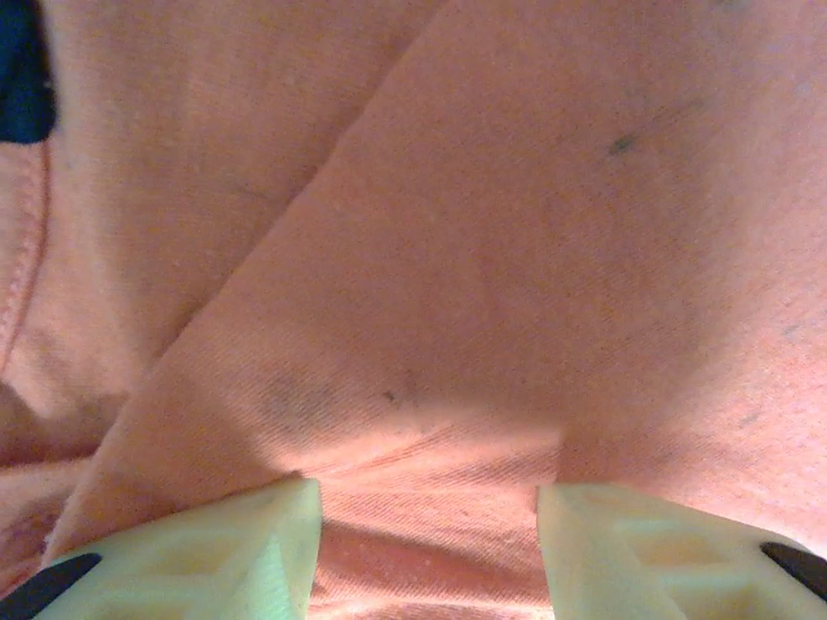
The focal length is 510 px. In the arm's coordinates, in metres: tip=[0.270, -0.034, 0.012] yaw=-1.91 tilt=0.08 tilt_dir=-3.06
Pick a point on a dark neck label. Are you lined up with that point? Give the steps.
Dark neck label: pixel (23, 71)
Where the gripper would land: (427, 494)
Gap right in the picture ≈ -0.048 m
Gap up in the picture ≈ 0.072 m
Picture right, in the arm's axes = (cos(yaw), sin(yaw)) = (cos(-1.91), sin(-1.91)) = (-0.333, -0.943)
Picture up, in the arm's axes = (-sin(yaw), cos(yaw)) = (0.943, -0.333)
Move = gap right · picture right + gap up · picture up = -0.048 · (-0.333, -0.943) + 0.072 · (0.943, -0.333) = (0.084, 0.021) m
Target = tip + move = (0.270, -0.034) + (0.084, 0.021) = (0.354, -0.013) m
Length of the move = √(0.084² + 0.021²) = 0.087 m
Lined up (within 0.02 m)? 0.087 ≥ 0.02, so no
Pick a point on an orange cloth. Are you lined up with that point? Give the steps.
Orange cloth: pixel (517, 258)
Where the gripper would land: (427, 494)
Gap right in the picture ≈ 0.013 m
Gap up in the picture ≈ 0.047 m
Picture right, in the arm's axes = (cos(yaw), sin(yaw)) = (cos(-1.91), sin(-1.91)) = (-0.333, -0.943)
Picture up, in the arm's axes = (-sin(yaw), cos(yaw)) = (0.943, -0.333)
Move = gap right · picture right + gap up · picture up = 0.013 · (-0.333, -0.943) + 0.047 · (0.943, -0.333) = (0.040, -0.028) m
Target = tip + move = (0.270, -0.034) + (0.040, -0.028) = (0.310, -0.062) m
Length of the move = √(0.040² + (-0.028)²) = 0.049 m
Lined up (within 0.02 m)? 0.049 ≥ 0.02, so no
